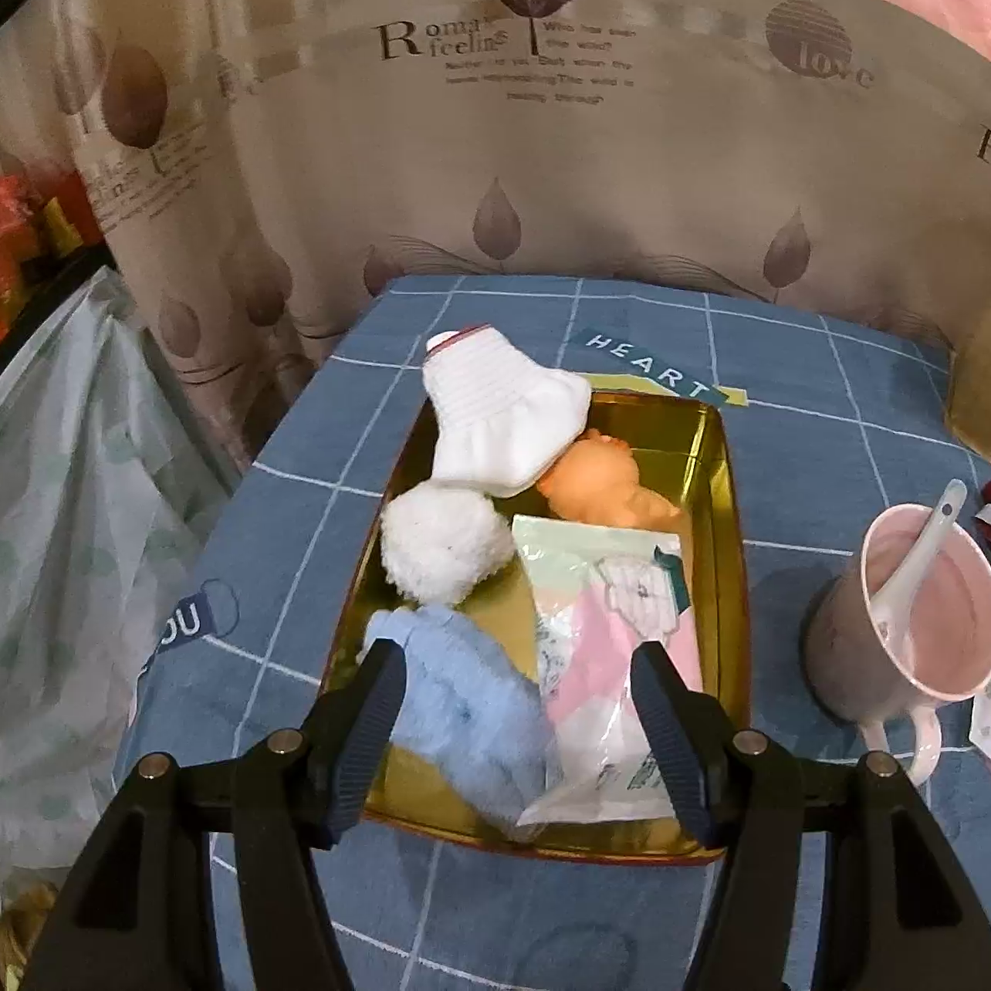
So in this shot, is the pink cup at [857, 679] right or left of the fluffy white ball at [445, 539]? Right.
Is the fluffy white ball at [445, 539] narrow enough to fit in a gripper that opens to 100 mm? Yep.
In terms of the image's left and right, which way does the pink cup at [857, 679] go to reach the light blue cloth at [471, 714]? Left.
